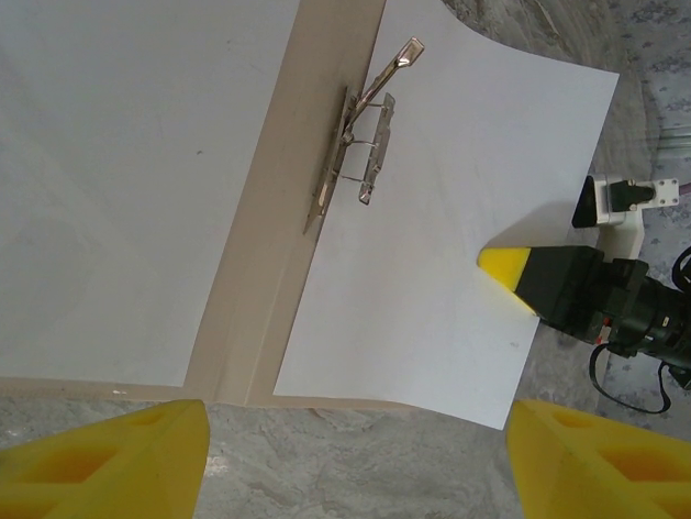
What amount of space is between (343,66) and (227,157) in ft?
0.324

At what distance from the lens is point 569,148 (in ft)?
1.128

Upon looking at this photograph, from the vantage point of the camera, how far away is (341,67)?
0.872 feet

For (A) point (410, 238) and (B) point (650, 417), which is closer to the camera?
(A) point (410, 238)

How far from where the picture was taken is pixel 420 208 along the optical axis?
333 mm

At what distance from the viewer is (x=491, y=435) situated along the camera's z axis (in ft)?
1.514

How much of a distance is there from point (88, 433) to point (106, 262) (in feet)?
0.458

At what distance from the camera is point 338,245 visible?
28.2cm

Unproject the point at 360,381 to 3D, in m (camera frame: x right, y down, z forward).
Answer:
(0.011, 0.089, 0.315)

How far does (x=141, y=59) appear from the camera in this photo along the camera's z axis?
19.4 centimetres

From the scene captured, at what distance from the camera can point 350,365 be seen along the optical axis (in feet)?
1.002

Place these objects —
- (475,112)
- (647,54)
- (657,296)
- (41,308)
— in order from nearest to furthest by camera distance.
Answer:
(41,308) → (657,296) → (475,112) → (647,54)

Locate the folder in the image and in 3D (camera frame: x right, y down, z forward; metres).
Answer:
(264,250), at (-0.046, -0.005, 0.247)

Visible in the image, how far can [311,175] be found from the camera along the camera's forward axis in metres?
0.262

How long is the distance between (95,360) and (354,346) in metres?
0.163

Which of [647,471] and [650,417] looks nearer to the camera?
[647,471]

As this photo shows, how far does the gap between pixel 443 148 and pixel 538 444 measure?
29.5 centimetres

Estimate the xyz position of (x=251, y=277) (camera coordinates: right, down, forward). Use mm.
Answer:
(-53, 10, 244)
